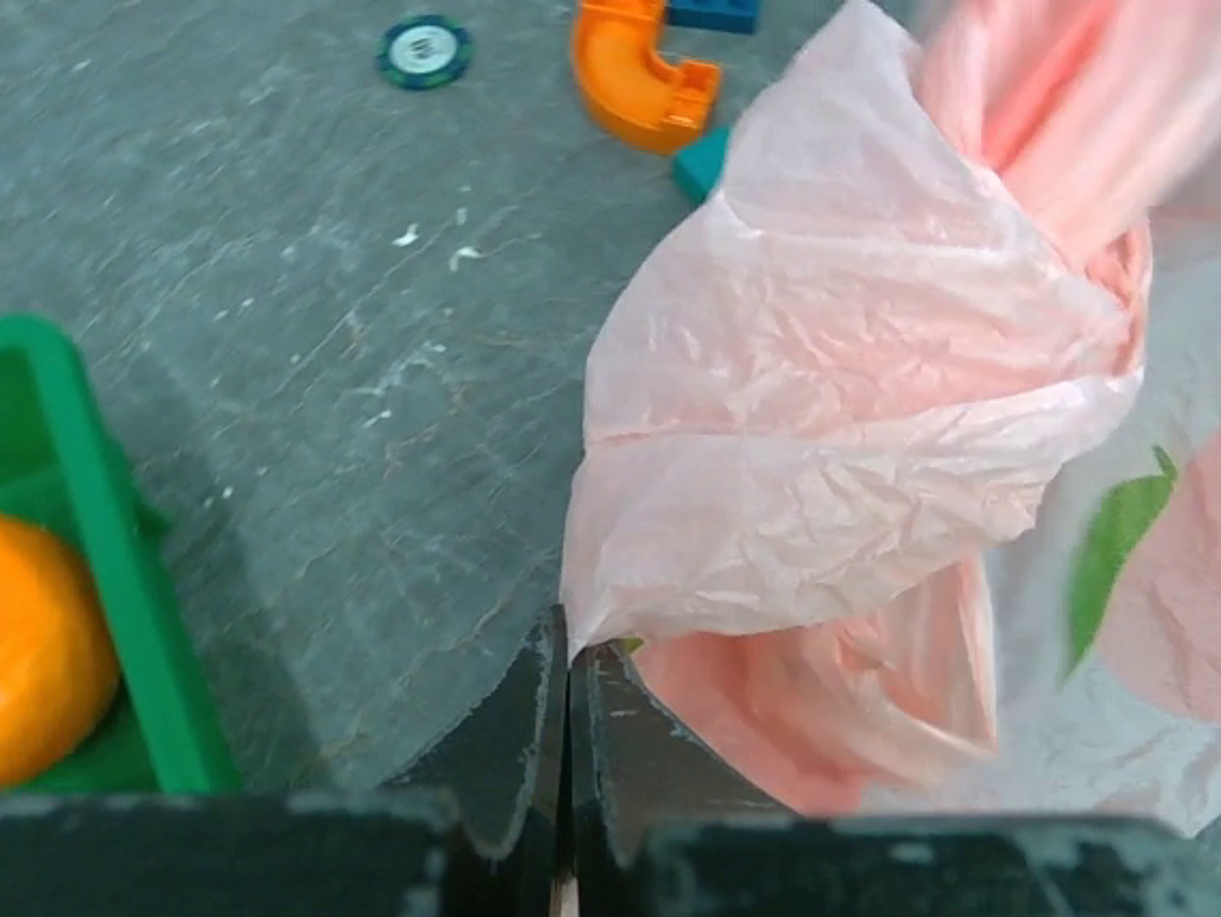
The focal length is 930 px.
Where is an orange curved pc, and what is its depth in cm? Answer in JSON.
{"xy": [647, 95], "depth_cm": 36.0}
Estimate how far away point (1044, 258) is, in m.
0.129
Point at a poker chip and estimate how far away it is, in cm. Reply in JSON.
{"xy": [427, 48], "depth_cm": 38.6}
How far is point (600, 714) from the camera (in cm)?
9.9
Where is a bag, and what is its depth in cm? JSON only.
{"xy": [868, 352], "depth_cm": 13.0}
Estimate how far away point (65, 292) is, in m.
0.355
